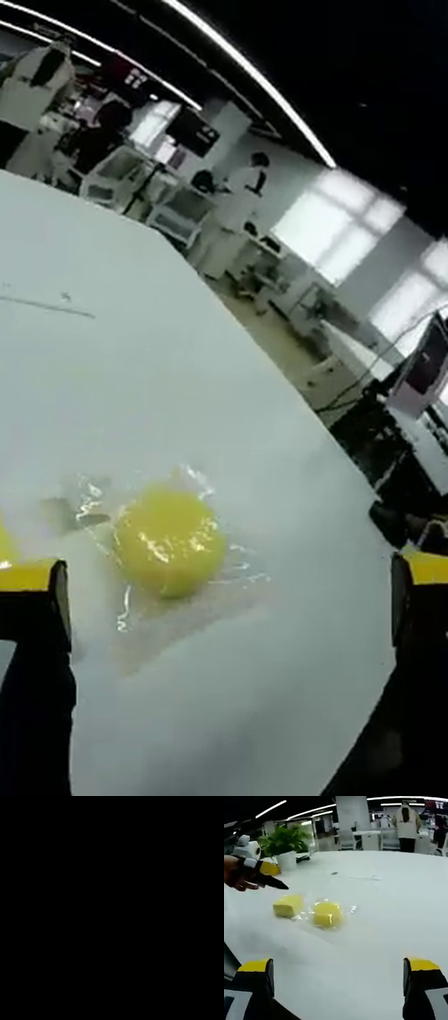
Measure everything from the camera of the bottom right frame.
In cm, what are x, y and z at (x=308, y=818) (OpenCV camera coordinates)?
(-114.3, -364.4, 495.3)

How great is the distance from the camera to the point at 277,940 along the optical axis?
35.8 cm

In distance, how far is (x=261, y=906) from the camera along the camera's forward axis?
541 millimetres

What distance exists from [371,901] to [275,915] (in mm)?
328

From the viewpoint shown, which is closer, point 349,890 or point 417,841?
point 349,890

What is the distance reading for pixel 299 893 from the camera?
1.939 ft

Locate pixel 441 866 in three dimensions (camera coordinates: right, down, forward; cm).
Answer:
(60.4, -22.3, 63.4)

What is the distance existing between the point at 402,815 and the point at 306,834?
216.7cm

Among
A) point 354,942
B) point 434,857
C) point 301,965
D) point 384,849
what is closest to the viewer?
point 301,965

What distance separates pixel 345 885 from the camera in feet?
1.94

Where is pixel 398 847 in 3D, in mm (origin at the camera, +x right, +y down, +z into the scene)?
(1392, -1326, 2754)

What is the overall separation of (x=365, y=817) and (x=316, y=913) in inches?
240.15

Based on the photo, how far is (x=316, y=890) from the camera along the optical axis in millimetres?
586

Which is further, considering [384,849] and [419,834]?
[384,849]

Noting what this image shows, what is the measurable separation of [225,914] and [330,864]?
0.70 m

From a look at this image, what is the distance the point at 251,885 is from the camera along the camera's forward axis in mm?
358

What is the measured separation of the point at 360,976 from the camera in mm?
240

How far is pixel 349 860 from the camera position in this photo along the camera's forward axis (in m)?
0.93

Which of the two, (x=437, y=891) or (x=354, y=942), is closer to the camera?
(x=354, y=942)

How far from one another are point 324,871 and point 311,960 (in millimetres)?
598

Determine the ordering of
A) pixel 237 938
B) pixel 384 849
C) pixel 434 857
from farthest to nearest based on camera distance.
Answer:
pixel 384 849, pixel 434 857, pixel 237 938

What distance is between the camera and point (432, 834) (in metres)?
2.15

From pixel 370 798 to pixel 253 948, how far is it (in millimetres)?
6882
